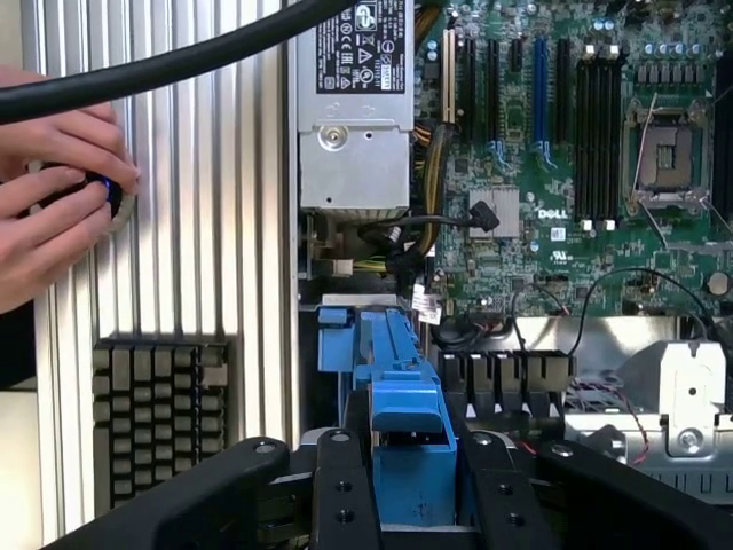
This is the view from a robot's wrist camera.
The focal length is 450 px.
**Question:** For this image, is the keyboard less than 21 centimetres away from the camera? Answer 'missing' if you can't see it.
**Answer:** No

